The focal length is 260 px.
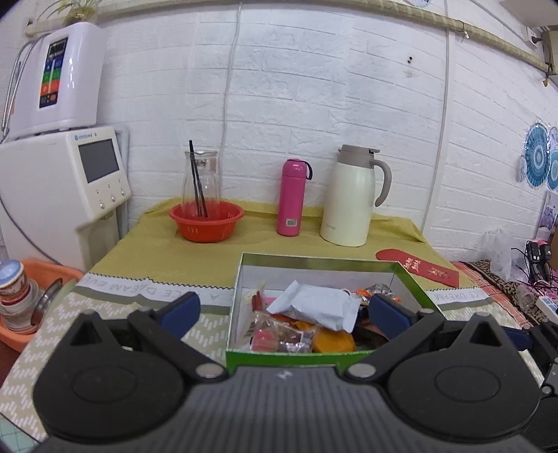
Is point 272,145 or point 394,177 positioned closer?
point 272,145

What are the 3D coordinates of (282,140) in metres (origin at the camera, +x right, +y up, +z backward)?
(-0.013, 0.249, -0.682)

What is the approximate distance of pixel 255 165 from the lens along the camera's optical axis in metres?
0.700

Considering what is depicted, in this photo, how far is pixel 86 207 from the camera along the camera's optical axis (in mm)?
454

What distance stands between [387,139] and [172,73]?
2.138 feet

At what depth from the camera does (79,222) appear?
46.0cm

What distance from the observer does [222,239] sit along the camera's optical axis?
0.609m

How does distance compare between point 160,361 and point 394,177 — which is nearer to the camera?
point 160,361

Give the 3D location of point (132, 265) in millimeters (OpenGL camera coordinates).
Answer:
(-309, -67, -448)

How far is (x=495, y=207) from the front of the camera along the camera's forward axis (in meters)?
0.821

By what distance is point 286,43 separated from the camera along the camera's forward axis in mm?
576

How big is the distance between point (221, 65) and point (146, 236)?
1.613 ft

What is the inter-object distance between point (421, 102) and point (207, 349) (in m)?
0.845

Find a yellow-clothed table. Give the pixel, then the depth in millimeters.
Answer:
(157, 251), 518 millimeters

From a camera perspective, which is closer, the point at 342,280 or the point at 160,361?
the point at 160,361

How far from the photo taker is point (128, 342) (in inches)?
3.10

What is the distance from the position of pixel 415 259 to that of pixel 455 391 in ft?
2.144

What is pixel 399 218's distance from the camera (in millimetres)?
786
